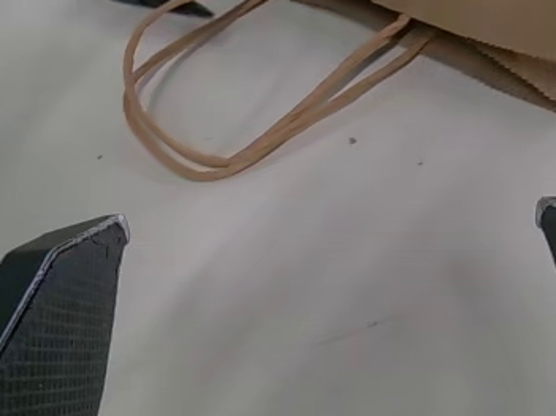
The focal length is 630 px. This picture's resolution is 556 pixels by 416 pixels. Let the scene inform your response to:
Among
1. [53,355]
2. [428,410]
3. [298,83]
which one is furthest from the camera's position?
[298,83]

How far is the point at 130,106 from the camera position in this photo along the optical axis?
219mm

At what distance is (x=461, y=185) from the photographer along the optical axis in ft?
0.564

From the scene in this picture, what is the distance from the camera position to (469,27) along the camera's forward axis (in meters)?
0.200

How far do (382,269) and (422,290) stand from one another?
1.2 cm

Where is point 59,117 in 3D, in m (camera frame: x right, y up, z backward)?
(-0.078, 0.032, -0.224)

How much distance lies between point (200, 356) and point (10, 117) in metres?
0.126

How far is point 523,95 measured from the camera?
0.605 feet

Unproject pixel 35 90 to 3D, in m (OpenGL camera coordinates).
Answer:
(-0.090, 0.044, -0.234)

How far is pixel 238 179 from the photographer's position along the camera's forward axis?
19.2 cm

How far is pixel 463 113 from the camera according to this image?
0.186 m

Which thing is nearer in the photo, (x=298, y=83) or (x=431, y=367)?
(x=431, y=367)

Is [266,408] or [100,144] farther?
[100,144]

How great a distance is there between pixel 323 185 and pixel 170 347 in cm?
6.2

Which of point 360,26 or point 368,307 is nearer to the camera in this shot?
point 368,307

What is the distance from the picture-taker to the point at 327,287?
0.164 meters

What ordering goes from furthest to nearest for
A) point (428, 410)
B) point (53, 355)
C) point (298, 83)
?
point (298, 83) → point (428, 410) → point (53, 355)

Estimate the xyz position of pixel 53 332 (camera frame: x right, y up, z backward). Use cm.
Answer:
(-2.7, -1.5, -7.6)

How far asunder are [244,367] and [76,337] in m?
0.077

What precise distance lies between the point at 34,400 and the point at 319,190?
4.79 inches

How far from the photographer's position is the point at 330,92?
0.664ft

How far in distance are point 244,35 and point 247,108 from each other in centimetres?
3.5

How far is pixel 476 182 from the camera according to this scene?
17.1 centimetres
